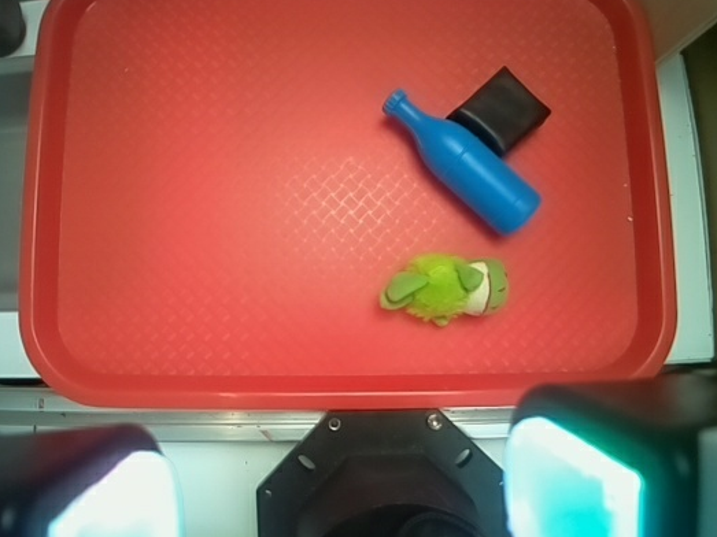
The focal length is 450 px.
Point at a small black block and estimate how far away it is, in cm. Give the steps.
Position in the image: (505, 110)
Edges: (476, 92), (523, 138)
Apparent size = √((523 - 476)² + (138 - 92)²) = 66 px
True size ≈ 4.0 cm
Distance from the camera = focal length · true size / apparent size = 450 · 4.0 / 66 = 27.3 cm
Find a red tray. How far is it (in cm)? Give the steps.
Position in the image: (206, 355)
Edges: (26, 183), (665, 183)
Apparent size = 665 - 26 = 639 px
True size ≈ 40.6 cm
Distance from the camera = focal length · true size / apparent size = 450 · 40.6 / 639 = 28.6 cm
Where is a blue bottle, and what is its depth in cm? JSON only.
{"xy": [465, 165], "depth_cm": 26.2}
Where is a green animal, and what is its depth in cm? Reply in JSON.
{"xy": [444, 286], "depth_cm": 24.8}
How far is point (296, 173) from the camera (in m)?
0.288
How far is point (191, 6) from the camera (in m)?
0.291
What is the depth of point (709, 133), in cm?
29.0
